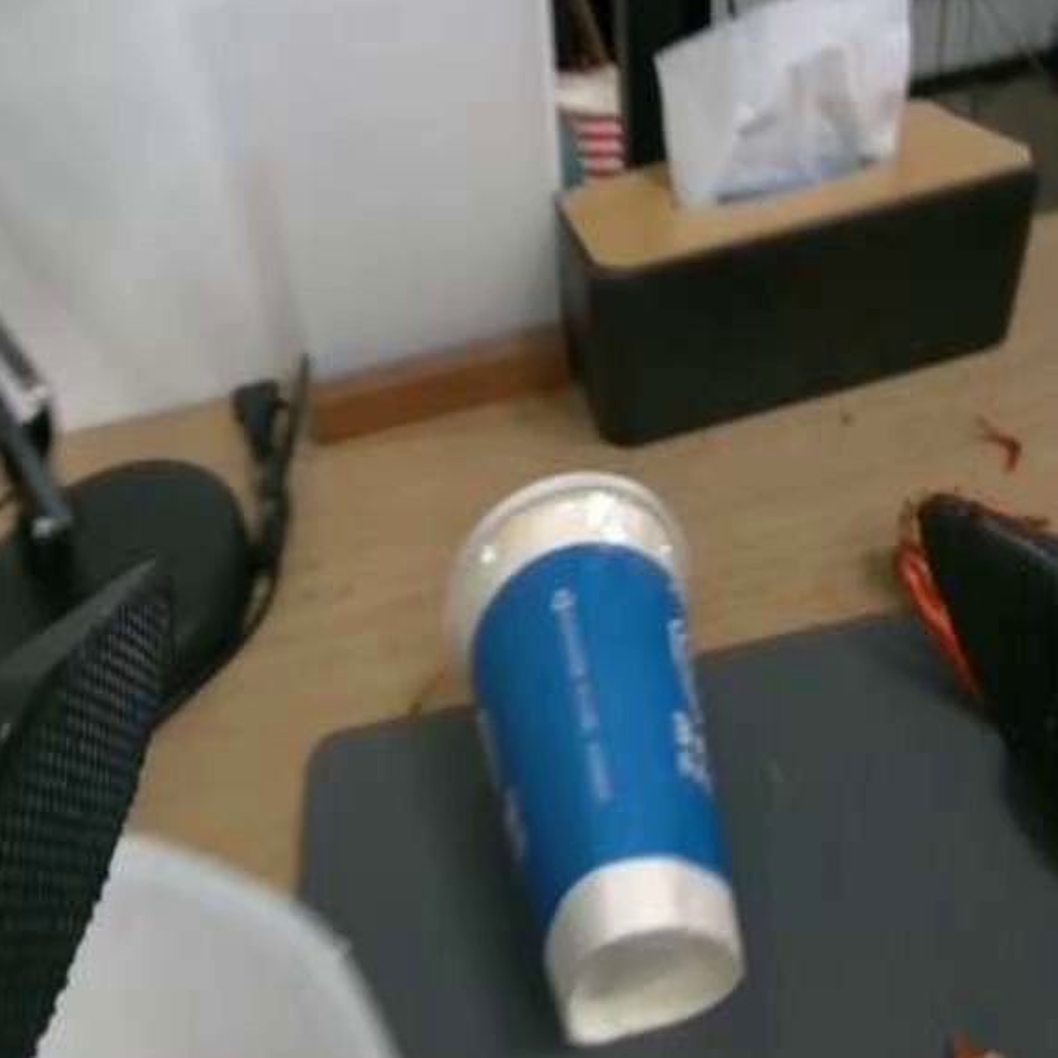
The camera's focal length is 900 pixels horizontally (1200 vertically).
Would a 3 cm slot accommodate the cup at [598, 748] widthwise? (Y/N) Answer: N
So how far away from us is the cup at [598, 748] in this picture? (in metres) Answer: I'd say 0.264 m.
